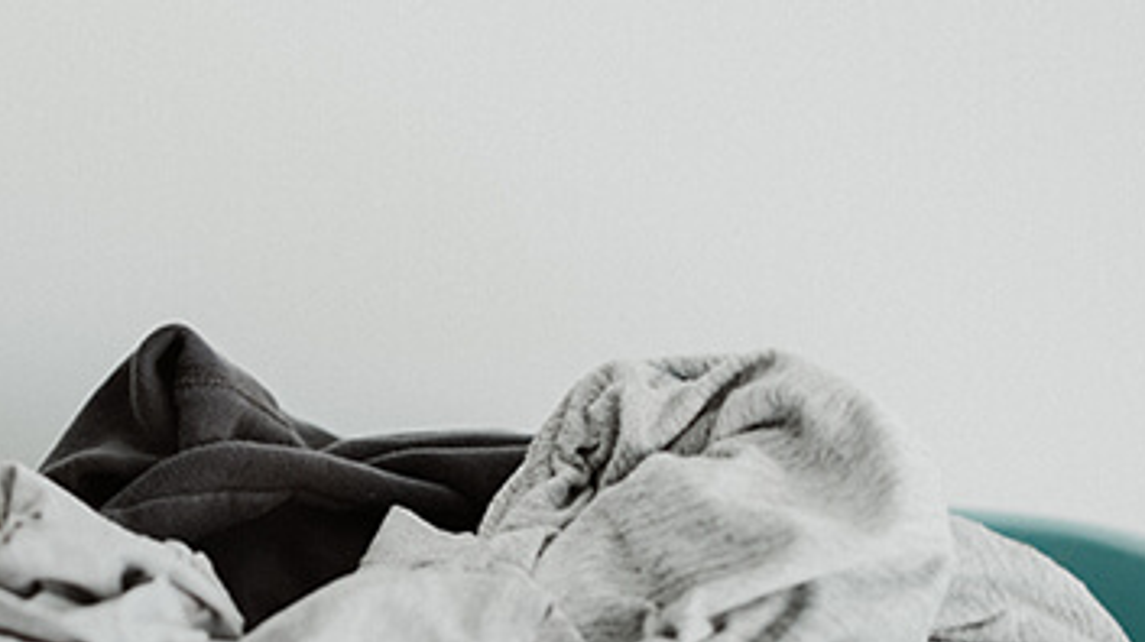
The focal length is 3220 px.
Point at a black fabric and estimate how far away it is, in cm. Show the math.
Location: (261, 475)
Endpoints: (60, 442), (481, 513)
Span in the image = √((481 − 60)² + (513 − 442)²) = 427 px
Physical span ≈ 14.5 cm
Distance from the camera = focal length × physical span / span in the image = 3220 × 14.5 / 427 = 109.3 cm
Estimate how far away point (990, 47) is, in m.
1.299
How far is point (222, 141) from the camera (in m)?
1.294
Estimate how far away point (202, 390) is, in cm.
111.3
